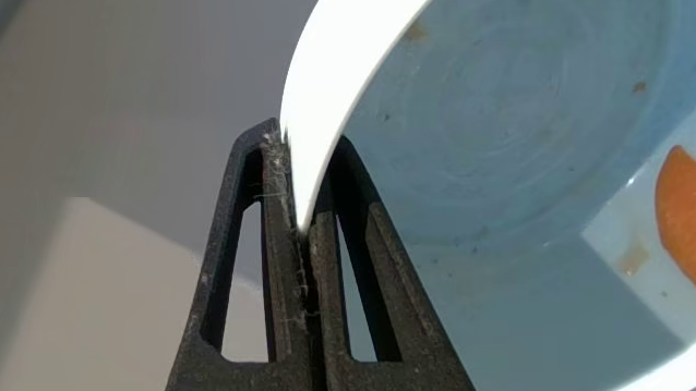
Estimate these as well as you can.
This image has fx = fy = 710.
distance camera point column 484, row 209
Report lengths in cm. 19.2 cm
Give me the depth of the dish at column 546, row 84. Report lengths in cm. 17.8 cm
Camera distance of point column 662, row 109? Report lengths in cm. 18.3 cm
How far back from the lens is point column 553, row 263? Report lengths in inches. 7.8 in
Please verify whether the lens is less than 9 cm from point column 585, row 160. nope
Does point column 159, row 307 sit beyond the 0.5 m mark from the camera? nope
